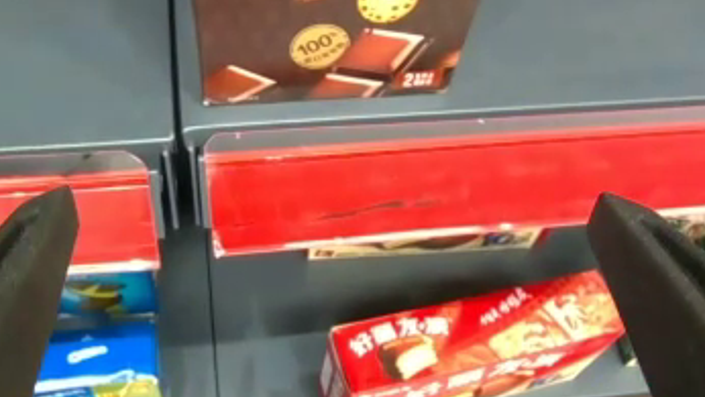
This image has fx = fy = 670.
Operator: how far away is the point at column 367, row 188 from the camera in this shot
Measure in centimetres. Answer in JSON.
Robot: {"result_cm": 25.4}
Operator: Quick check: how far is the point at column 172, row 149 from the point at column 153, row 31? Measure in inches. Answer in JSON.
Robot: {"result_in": 2.2}
